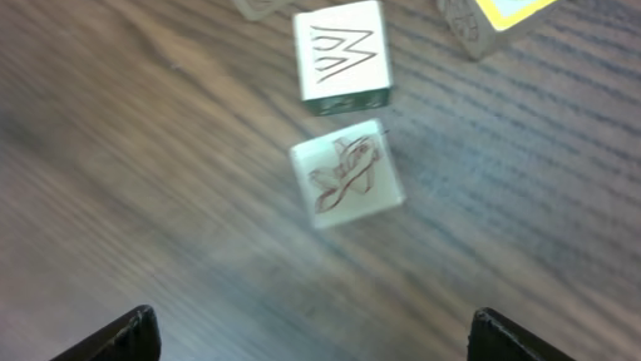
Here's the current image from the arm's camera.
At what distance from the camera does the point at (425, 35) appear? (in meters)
around 0.159 m
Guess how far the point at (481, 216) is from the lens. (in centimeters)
around 15.5 cm
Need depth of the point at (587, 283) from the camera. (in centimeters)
around 15.0 cm
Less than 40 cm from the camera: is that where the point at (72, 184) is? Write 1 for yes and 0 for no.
1
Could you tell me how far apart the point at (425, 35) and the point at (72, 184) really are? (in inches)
around 6.4 in
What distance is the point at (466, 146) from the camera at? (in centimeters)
around 15.6 cm
